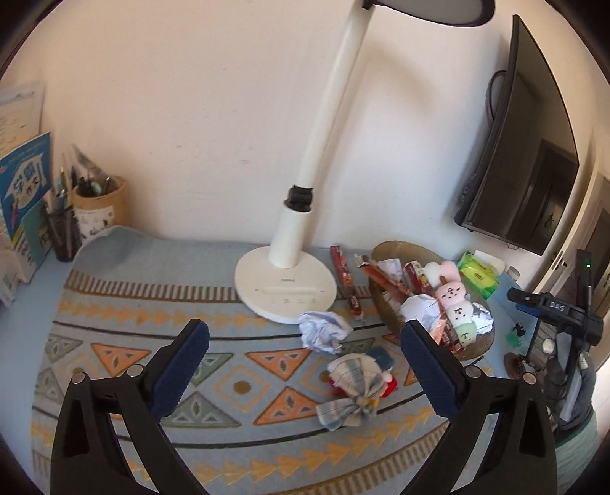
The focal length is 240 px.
Q1. please estimate depth for the spot at pixel x=158, y=364
Answer in metres.
A1. 0.066m

Q2. What's the camera depth reading for the spot at pixel x=236, y=384 in metres?
A2. 0.214m

Q3. Compute the depth of the spot at pixel x=138, y=243 in camera coordinates. Answer in metres.
A3. 0.307m

